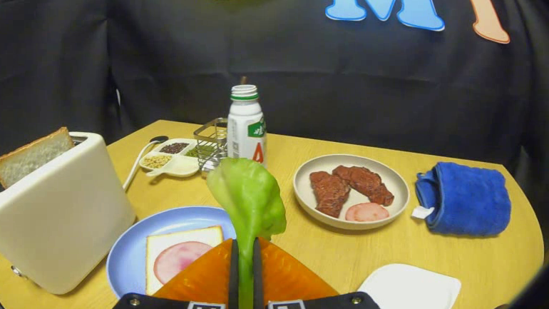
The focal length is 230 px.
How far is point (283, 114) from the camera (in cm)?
66.1
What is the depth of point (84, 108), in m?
0.772
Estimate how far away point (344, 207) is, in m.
0.329
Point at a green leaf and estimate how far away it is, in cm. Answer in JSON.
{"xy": [248, 200], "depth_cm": 15.6}
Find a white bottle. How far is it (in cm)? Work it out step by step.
Location: (246, 125)
Edges: (227, 123), (265, 125)
Apparent span = √((265 − 227)² + (125 − 123)²) = 38 px
Physical span ≈ 5.5 cm
Depth = focal length × physical span ÷ apparent span = 230 × 5.5 ÷ 38 = 33.3 cm
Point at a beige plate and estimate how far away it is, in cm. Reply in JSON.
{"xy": [397, 200], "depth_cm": 31.3}
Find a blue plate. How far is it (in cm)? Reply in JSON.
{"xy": [130, 250], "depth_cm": 24.0}
